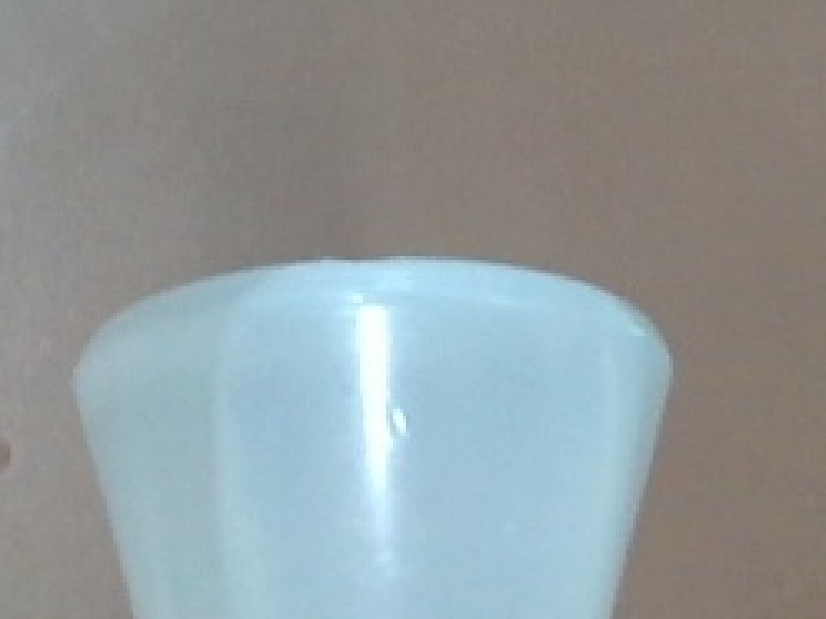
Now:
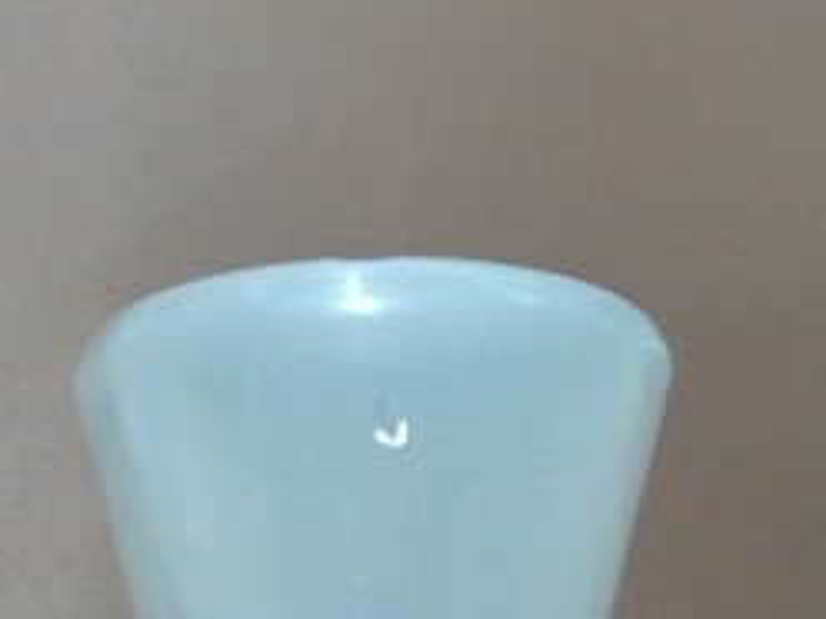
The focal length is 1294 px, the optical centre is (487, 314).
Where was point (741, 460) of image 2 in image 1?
[746, 257]
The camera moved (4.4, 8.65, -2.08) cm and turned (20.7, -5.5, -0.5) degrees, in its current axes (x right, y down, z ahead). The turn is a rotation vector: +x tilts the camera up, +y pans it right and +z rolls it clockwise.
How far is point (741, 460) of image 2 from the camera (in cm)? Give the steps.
In image 1: (746, 257)
Lens distortion: small
Without the rotation = (746, 257) rotated by (-20.7, 5.5, 0.5) degrees = (895, 747)
Parallax in y = 747 − 460 = 287 px
Pixels from centre = 747 − 314 = 433 px
Depth = (focal length × move down − pixels from centre × move ahead) / parallax = (1294 × 8.65 − 433 × (-2.08)) / 287 = (11193.1 − (-900.64)) / 287 = 12093.74 / 287 = 42.1 cm
